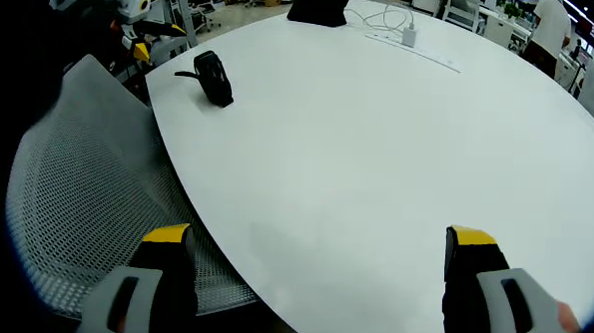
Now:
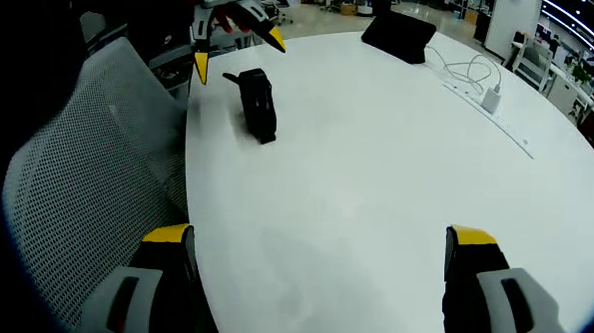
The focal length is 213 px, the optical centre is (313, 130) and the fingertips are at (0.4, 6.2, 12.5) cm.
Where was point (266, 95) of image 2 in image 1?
[219, 66]
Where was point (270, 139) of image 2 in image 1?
[229, 102]
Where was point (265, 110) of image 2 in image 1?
[220, 81]
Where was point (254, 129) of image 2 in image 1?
[213, 99]
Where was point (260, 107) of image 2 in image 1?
[216, 78]
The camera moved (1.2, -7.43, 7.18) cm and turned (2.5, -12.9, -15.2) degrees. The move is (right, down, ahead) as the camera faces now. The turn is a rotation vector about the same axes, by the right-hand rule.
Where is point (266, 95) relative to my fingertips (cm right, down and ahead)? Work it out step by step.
Same point in image 1: (219, 66)
Lens distortion: too large to triangulate
Estimated depth ≈ 29.3 cm
Right of the camera ≈ -6.8 cm
Down from the camera ≈ -5.0 cm
Offset = (right, down, depth) - fingertips = (-6.8, -5.0, 29.3) - (0.4, 6.2, 12.5) = (-7.2, -11.2, 16.8) cm
Is that point where the fingertips would close? no
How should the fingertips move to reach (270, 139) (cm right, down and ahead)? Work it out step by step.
Same point in image 1: (229, 102)
Lens distortion: too large to triangulate
Estimated depth ≈ 31.1 cm
Right of the camera = (x - centre x) * depth / focal length = (270 - 313) * 31.1 / 213 = -6.3 cm
Down from the camera = (y - centre y) * depth / focal length = (139 - 130) * 31.1 / 213 = 1.3 cm
Offset = (right, down, depth) - fingertips = (-6.3, 1.3, 31.1) - (0.4, 6.2, 12.5) = (-6.7, -4.9, 18.6) cm
Is that point where the fingertips would close? no
